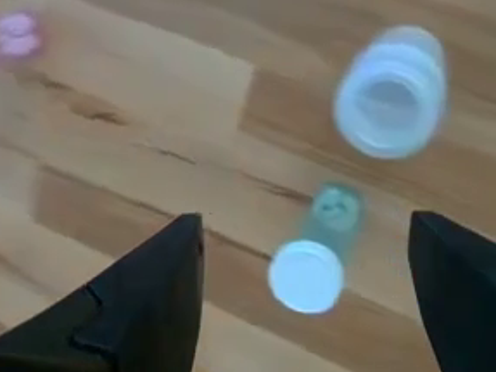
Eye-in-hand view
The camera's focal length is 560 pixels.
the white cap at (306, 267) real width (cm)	3
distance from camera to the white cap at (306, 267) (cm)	20
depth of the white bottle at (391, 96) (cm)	17
